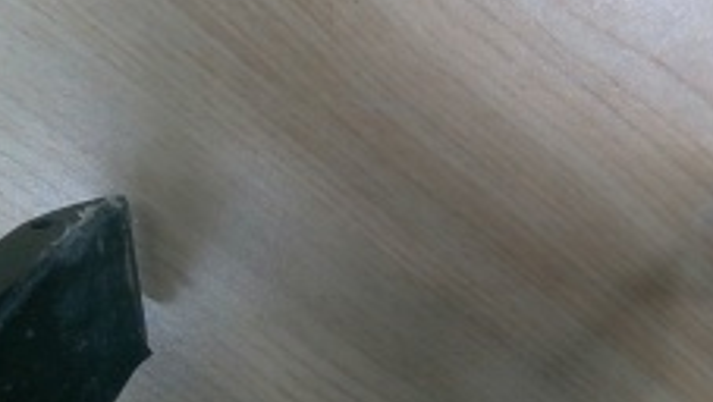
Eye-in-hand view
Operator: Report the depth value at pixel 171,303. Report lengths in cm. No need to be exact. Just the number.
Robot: 10
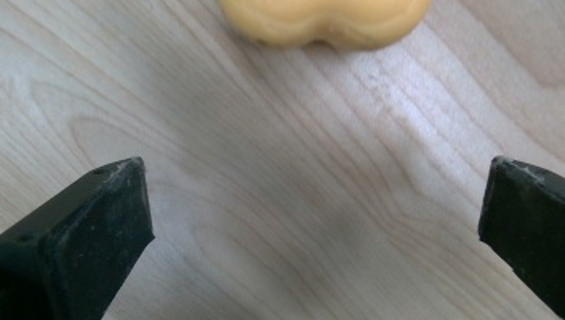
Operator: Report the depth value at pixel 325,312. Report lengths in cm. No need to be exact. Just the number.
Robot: 13
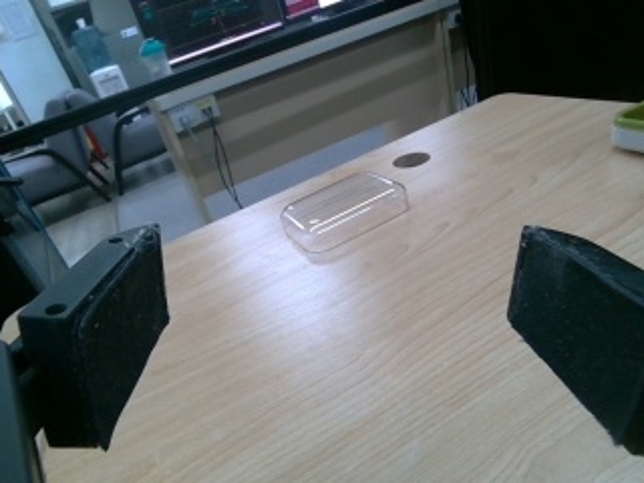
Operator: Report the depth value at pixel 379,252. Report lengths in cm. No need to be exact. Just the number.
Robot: 44
